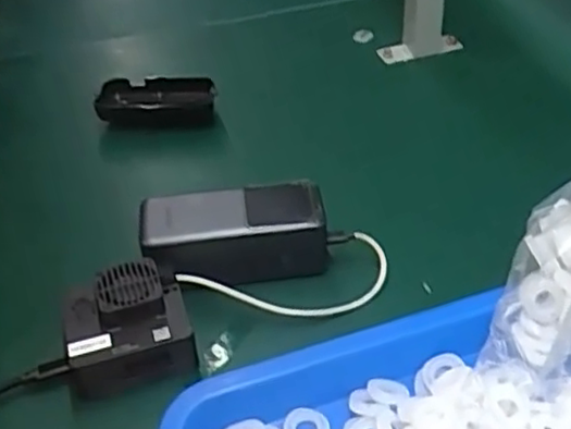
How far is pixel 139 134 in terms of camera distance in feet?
2.277

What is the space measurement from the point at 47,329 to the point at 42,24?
448 mm

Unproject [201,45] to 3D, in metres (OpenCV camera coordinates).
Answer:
(-0.102, -0.205, 0.906)

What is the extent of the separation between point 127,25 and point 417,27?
345 millimetres

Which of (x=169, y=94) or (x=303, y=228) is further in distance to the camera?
(x=169, y=94)

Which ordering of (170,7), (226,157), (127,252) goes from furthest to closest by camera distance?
(170,7)
(226,157)
(127,252)

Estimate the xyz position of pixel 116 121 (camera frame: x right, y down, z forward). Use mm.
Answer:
(-157, -87, 696)

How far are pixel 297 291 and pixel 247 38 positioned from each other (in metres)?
0.443

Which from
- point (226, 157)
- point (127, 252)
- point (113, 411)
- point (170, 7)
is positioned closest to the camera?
point (113, 411)

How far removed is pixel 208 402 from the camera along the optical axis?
427 mm

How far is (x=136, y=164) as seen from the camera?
2.225ft

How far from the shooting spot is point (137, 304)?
0.469 metres

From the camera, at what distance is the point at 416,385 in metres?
0.458

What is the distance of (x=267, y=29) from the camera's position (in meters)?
0.858

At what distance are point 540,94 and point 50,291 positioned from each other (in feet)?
2.136

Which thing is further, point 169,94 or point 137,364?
point 169,94

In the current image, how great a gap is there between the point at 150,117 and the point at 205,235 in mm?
222

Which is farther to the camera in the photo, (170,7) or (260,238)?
(170,7)

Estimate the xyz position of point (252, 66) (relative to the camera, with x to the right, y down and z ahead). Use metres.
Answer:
(-0.042, -0.188, 0.951)

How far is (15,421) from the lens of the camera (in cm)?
45.4

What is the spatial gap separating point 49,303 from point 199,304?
0.099 meters

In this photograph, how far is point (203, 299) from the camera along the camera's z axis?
51.0cm

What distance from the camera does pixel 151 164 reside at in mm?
676
